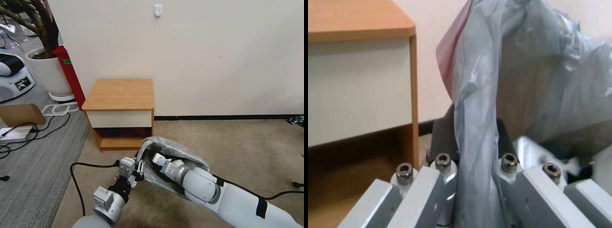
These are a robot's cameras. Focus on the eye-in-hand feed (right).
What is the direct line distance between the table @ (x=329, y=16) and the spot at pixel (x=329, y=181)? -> ~39.0 cm
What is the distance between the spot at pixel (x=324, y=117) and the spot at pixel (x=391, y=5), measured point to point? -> ~27.2 cm
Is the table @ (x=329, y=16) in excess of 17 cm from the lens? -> Yes
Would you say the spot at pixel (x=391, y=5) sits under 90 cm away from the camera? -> Yes
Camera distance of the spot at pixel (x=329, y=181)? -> ~55.2 cm
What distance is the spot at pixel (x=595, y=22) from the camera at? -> ~113.6 cm
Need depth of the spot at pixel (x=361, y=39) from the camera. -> ~30.0 cm
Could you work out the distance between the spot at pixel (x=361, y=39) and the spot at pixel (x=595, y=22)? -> ~128.4 cm
